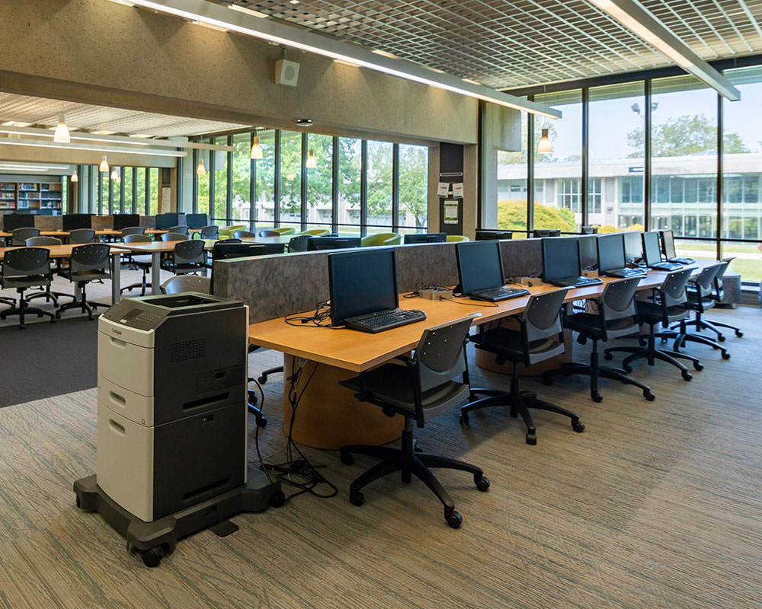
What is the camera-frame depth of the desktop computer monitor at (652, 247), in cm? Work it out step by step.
Opposite edges: (650, 231), (654, 268)
True span parallel to the image plane ≈ 37.5 cm
Span in pixels = √((654 - 650)² + (268 - 231)²) = 37 px
Focal length ≈ 600 px
Depth = focal length · true span / span in pixels = 600 · 37.5 / 37 = 608.1 cm
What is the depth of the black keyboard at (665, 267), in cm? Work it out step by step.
Opposite edges: (648, 265), (682, 268)
True span parallel to the image plane ≈ 34.5 cm
Span in pixels = √((682 - 648)² + (268 - 265)²) = 34 px
Depth = focal length · true span / span in pixels = 600 · 34.5 / 34 = 608.8 cm
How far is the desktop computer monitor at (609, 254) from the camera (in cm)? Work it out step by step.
Opposite edges: (611, 234), (611, 271)
True span parallel to the image plane ≈ 34.9 cm
Span in pixels = 271 - 234 = 37 px
Depth = focal length · true span / span in pixels = 600 · 34.9 / 37 = 565.9 cm
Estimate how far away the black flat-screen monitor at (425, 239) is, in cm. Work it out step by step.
Opposite edges: (403, 239), (446, 237)
True span parallel to the image plane ≈ 40.1 cm
Span in pixels = √((446 - 403)² + (239 - 237)²) = 43 px
Depth = focal length · true span / span in pixels = 600 · 40.1 / 43 = 559.5 cm
